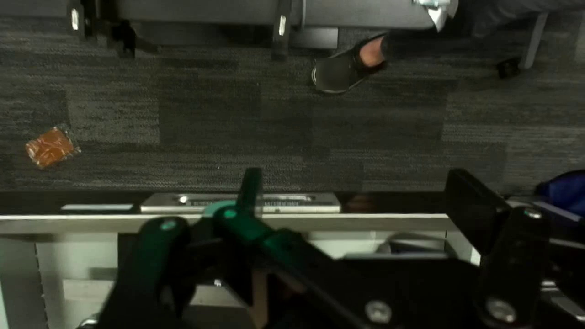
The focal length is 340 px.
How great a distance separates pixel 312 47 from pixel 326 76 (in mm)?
107

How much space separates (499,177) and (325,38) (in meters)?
0.827

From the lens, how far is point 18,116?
1.183 meters

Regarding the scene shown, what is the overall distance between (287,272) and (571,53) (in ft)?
5.054

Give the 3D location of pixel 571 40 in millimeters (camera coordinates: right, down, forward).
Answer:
(973, -443, 1182)

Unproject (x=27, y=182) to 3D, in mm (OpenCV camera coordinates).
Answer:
(-967, 60, 1216)

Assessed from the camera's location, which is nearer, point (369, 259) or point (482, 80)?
point (369, 259)

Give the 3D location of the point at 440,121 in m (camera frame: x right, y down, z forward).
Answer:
(0.531, -0.163, 1.218)

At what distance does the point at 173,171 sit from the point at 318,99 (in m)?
0.588

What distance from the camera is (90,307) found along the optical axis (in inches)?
16.99

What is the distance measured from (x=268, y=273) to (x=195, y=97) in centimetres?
117.7

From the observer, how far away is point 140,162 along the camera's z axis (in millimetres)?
1218

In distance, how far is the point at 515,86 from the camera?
1.203 m

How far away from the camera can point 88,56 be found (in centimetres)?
116.1

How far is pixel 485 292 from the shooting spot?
0.072 meters

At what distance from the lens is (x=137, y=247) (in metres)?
0.095

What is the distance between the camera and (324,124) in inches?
47.66

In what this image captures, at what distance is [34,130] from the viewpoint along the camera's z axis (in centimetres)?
119.1

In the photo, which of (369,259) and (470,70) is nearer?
(369,259)

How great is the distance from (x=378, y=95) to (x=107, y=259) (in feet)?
3.325
